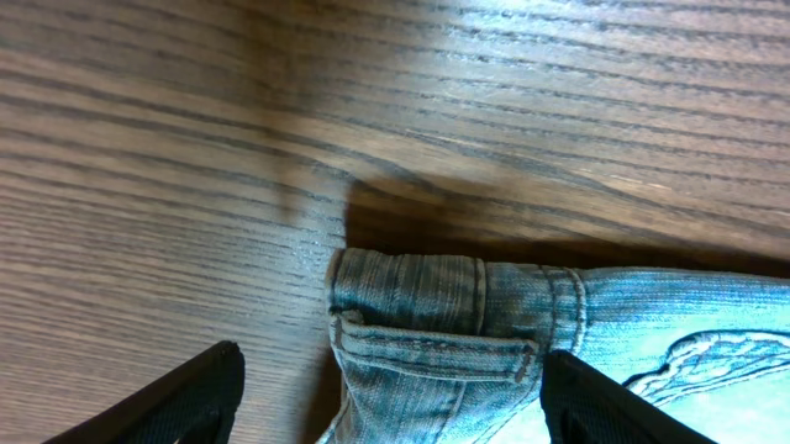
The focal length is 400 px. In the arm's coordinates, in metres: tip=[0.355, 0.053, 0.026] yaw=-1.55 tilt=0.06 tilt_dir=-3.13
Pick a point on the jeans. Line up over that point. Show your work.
Jeans: at (448, 322)
Where the gripper would land: (392, 360)
Error right in the image ≈ 0.013 m
Error up in the image ≈ 0.007 m
Image right, in the arm's axes = (cos(yaw), sin(yaw)) = (cos(-1.55), sin(-1.55)) = (0.021, -1.000)
Image up, in the arm's axes = (-sin(yaw), cos(yaw)) = (1.000, 0.021)
Move = error right × image right + error up × image up = 0.013 × (0.021, -1.000) + 0.007 × (1.000, 0.021) = (0.007, -0.013) m
New position = tip + move = (0.355, 0.053) + (0.007, -0.013) = (0.362, 0.040) m
Distance to move = √(0.007² + (-0.013)²) = 0.015 m
Lined up to begin with (within 0.02 m)? 0.015 < 0.02, so yes
